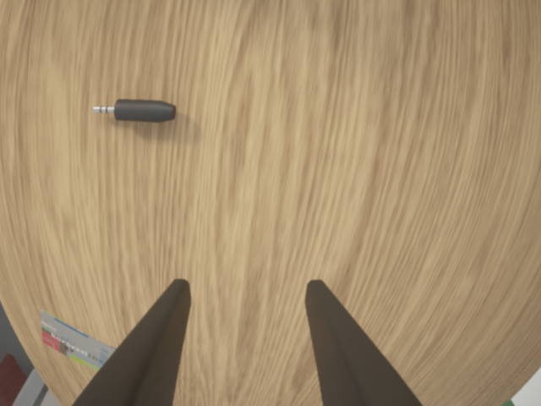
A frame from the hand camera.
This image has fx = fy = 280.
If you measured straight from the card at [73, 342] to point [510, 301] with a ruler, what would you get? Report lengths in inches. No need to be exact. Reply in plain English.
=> 17 in or so.
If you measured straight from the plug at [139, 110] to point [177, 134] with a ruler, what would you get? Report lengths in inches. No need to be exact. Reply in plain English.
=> 1 in or so.
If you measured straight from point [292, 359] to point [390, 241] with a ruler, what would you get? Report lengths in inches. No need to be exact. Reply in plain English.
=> 4 in or so.
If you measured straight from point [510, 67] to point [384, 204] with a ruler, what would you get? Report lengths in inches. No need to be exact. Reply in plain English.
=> 5 in or so.
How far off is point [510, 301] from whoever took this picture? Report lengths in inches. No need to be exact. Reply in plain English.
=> Its depth is about 8 in.
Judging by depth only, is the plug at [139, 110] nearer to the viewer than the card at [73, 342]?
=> Yes.
